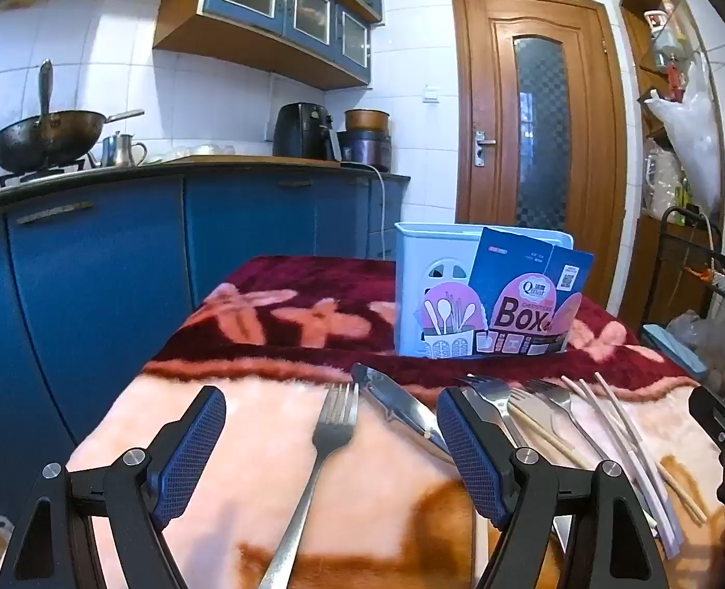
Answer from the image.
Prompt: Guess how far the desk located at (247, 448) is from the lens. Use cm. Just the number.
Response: 15.8

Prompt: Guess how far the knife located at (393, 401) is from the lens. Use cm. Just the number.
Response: 18.5

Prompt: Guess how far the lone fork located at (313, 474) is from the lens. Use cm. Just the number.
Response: 14.7

